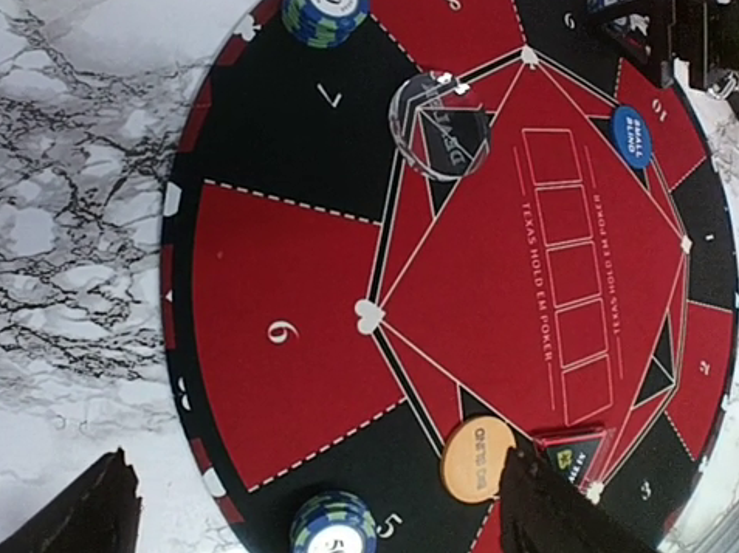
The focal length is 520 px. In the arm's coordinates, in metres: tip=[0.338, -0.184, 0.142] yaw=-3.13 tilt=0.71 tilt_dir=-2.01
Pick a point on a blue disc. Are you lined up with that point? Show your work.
Blue disc: pixel (631, 133)
Spot straight below the gripper: (213, 391)
Gap right in the image ≈ 0.297 m
Gap up in the image ≈ 0.151 m
Image right, in the arm's axes = (cos(yaw), sin(yaw)) = (cos(-3.13), sin(-3.13)) = (-1.000, -0.012)
Image up, in the arm's axes = (-sin(yaw), cos(yaw)) = (0.012, -1.000)
Move = gap right × image right + gap up × image up = 0.297 × (-1.000, -0.012) + 0.151 × (0.012, -1.000) = (-0.295, -0.155) m
Target = tip + move = (0.338, -0.184) + (-0.295, -0.155) = (0.043, -0.339) m
Distance to move = √((-0.295)² + (-0.155)²) = 0.333 m
Lined up (within 0.02 m)? 0.333 ≥ 0.02, so no
